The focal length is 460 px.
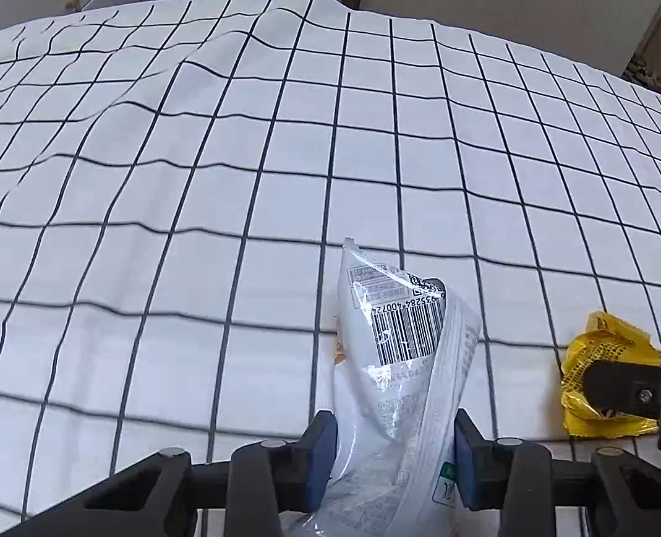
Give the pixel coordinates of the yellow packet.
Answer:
(600,351)

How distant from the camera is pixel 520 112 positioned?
0.313m

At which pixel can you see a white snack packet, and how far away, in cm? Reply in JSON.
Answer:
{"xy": [405, 369], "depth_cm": 13.3}

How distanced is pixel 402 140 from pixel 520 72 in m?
0.172

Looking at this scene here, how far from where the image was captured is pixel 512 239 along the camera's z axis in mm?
235

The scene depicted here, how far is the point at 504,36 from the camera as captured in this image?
996mm

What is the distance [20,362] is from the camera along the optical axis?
16.9 centimetres

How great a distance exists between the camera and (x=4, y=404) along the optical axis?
15.7 centimetres

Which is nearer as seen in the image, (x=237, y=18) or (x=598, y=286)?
(x=598, y=286)

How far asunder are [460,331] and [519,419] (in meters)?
0.071

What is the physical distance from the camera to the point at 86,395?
0.165 meters

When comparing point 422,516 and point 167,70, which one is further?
point 167,70

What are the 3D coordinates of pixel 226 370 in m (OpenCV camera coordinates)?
(-0.042, 0.040, 0.179)

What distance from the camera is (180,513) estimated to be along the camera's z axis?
77 millimetres

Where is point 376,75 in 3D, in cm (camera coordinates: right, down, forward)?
(3.0, -14.1, 31.5)

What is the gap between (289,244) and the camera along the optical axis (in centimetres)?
21.9

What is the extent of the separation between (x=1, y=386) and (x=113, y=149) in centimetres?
14.6

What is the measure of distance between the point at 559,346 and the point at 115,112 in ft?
0.944

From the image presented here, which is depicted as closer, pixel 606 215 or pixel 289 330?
pixel 289 330
